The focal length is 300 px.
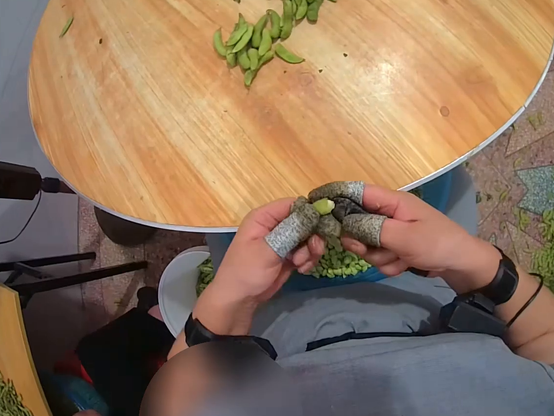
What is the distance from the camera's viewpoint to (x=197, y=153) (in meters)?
0.34

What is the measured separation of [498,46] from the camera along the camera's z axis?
0.27 metres

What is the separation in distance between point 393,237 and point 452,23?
0.995ft

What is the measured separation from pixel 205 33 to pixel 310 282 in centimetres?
41.4

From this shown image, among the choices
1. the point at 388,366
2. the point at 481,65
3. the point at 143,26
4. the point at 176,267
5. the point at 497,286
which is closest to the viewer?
the point at 388,366

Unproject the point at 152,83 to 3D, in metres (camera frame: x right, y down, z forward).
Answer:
(-0.178, -0.168, 0.364)

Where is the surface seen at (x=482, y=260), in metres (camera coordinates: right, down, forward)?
(0.180, 0.048, 0.216)

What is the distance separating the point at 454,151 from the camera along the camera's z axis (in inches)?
11.25

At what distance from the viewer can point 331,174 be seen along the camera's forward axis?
1.025ft

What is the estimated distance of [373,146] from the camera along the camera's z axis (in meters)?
0.31

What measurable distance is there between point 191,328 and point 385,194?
23.0cm

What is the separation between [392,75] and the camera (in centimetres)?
30.2

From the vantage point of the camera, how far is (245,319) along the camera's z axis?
0.29 m

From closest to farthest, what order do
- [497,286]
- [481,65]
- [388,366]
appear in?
[388,366], [497,286], [481,65]

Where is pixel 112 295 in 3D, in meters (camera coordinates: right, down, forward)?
(-0.822, 0.421, 1.263)

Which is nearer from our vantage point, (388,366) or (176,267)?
(388,366)

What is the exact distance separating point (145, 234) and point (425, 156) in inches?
46.25

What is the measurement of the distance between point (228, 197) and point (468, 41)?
36.1 centimetres

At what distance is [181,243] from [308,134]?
0.96m

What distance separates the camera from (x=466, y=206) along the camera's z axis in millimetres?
473

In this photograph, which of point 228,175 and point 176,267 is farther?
point 176,267

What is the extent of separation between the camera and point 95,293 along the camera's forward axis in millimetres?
1293

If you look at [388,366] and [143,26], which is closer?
[388,366]
